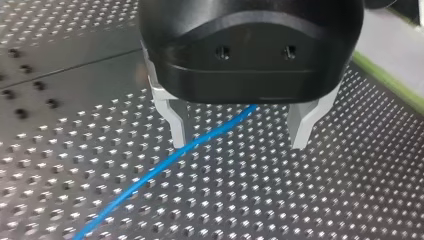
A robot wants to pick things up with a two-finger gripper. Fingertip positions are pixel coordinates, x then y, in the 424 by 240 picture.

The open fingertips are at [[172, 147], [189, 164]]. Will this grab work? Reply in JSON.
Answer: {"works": true}

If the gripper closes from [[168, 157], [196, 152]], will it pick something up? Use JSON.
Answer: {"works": false, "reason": "too_narrow"}

